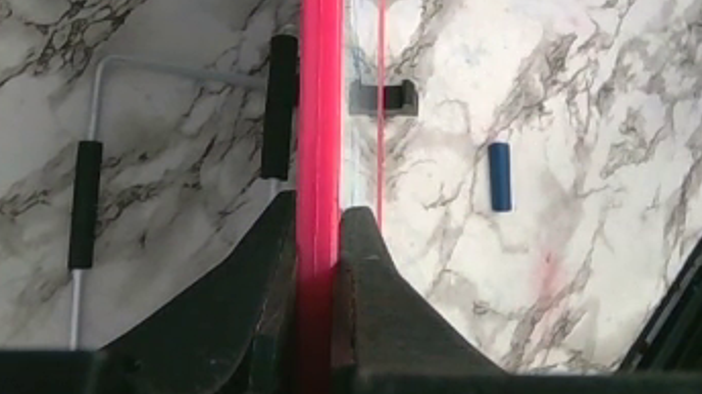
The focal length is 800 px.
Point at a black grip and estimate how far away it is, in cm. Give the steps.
Position in the image: (88, 150)
Edges: (80, 269), (90, 141)
Span in pixels = sqrt((90 - 80)^2 + (269 - 141)^2) = 128 px
Physical span: about 5.4 cm
Distance = focal length * physical span / span in pixels = 800 * 5.4 / 128 = 33.8 cm
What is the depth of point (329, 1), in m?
0.116
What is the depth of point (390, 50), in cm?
45.1
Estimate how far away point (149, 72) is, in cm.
36.0
